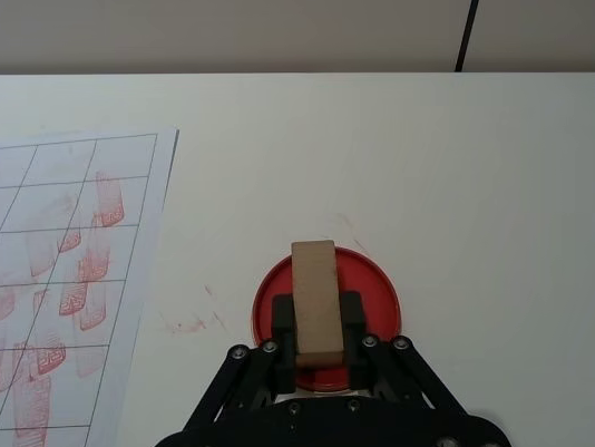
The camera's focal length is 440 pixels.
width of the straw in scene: No straw in this image
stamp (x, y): x=315, y=287
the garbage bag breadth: No garbage bag in view
